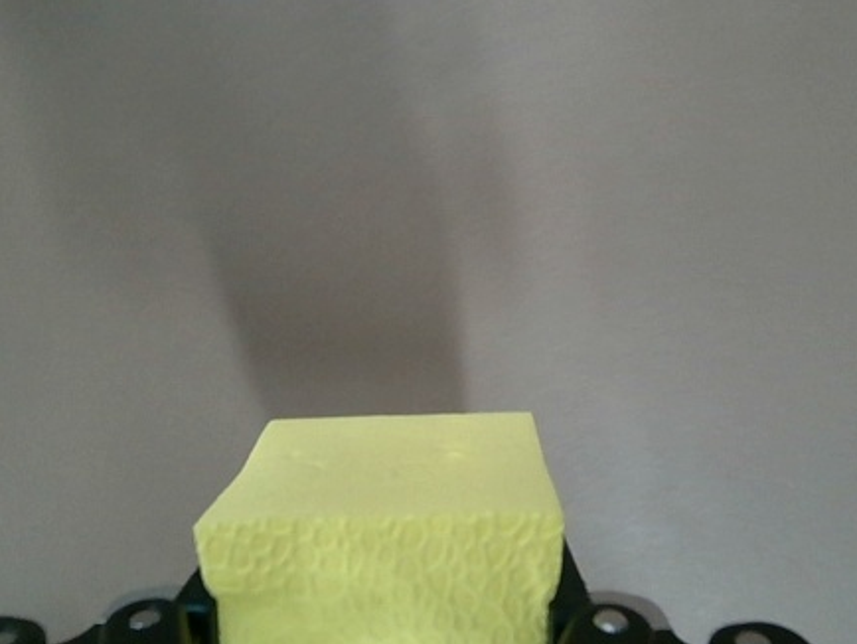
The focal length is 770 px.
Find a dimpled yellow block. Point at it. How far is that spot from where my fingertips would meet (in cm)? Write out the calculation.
Where the fingertips would meet: at (396, 578), depth ~ 16.4 cm
Dimpled yellow block: at (380, 552), depth ~ 12.4 cm
Forward = object depth - fingertip depth = 12.4 - 16.4 = -4.0 cm
Right of the fingertips ~ 0.0 cm
Down from the fingertips ~ -2.0 cm
Distance = sqrt(forward**2 + right**2 + down**2) = sqrt((-4.0)**2 + 0.0**2 + (-2.0)**2) = 4.5 cm
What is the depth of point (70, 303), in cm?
25.0
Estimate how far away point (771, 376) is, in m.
0.25
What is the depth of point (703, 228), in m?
0.24
